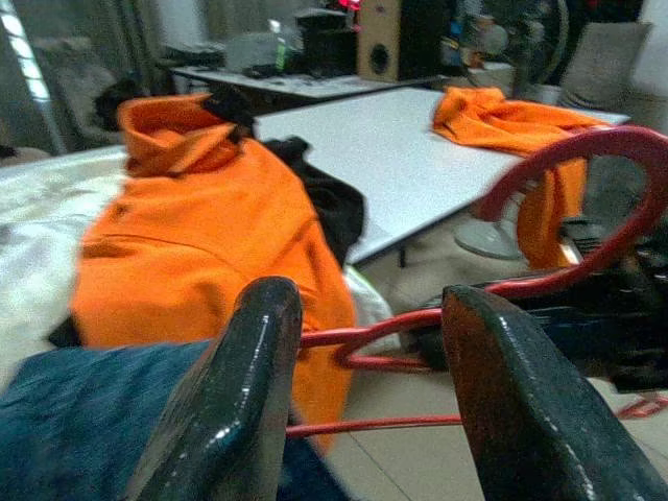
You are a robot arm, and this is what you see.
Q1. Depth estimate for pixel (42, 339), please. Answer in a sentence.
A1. In camera coordinates, pixel (42, 339) has a depth of 31.1 centimetres.

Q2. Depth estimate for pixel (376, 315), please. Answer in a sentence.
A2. In camera coordinates, pixel (376, 315) has a depth of 47.7 centimetres.

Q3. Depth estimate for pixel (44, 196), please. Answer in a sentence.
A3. In camera coordinates, pixel (44, 196) has a depth of 56.6 centimetres.

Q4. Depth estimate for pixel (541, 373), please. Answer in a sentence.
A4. In camera coordinates, pixel (541, 373) has a depth of 6.4 centimetres.

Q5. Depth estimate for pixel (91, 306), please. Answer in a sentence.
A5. In camera coordinates, pixel (91, 306) has a depth of 29.3 centimetres.

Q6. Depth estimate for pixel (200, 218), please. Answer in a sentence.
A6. In camera coordinates, pixel (200, 218) has a depth of 36.4 centimetres.

